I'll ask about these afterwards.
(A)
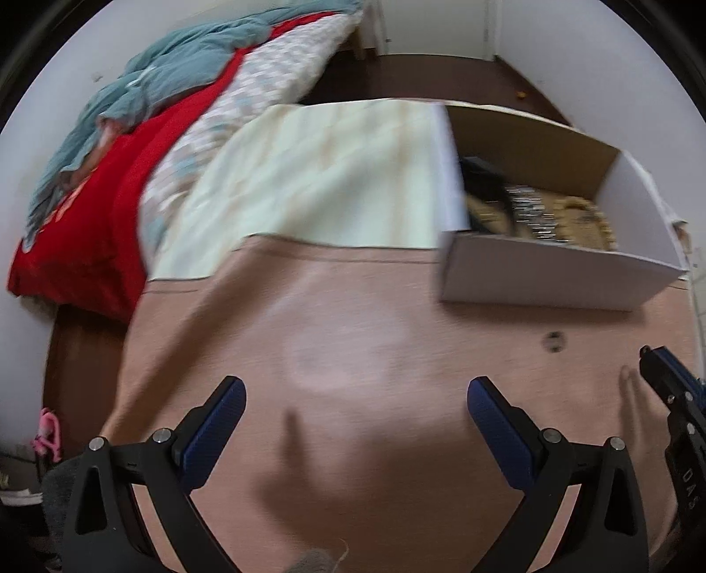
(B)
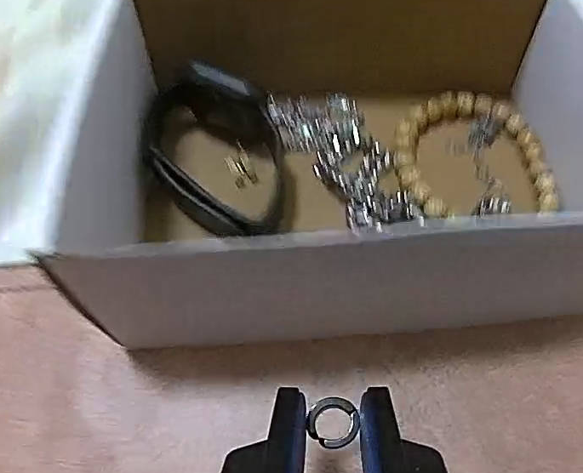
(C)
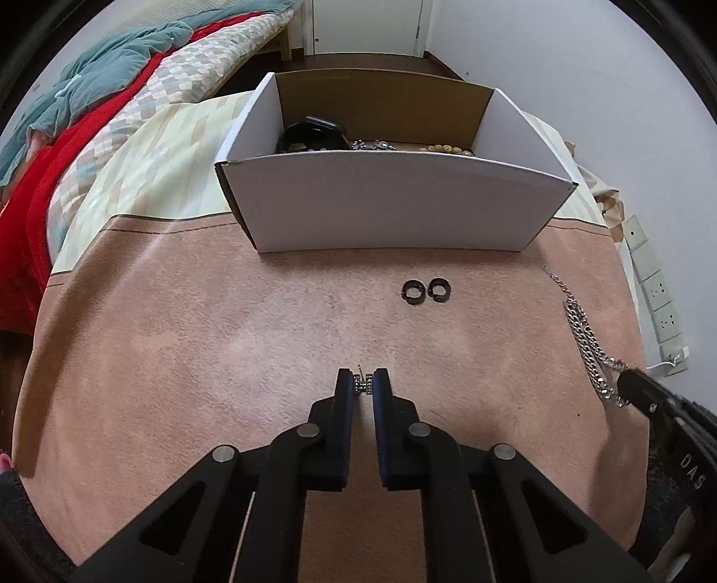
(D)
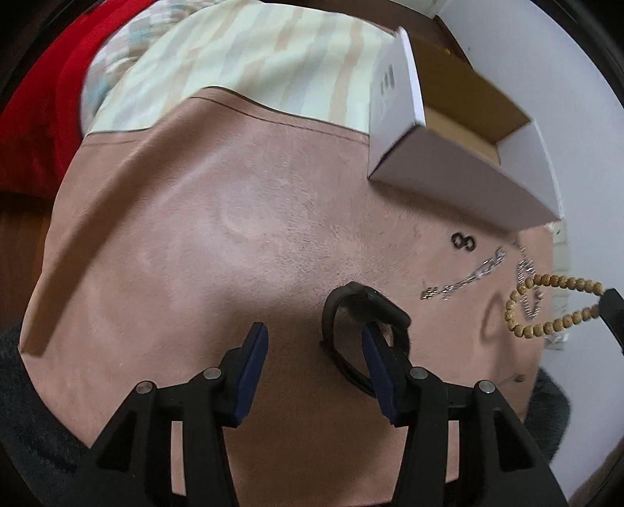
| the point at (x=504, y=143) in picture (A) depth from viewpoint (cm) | 15.8 |
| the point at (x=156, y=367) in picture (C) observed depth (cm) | 12.4 |
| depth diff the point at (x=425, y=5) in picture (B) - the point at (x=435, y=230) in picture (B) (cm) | 7.6 |
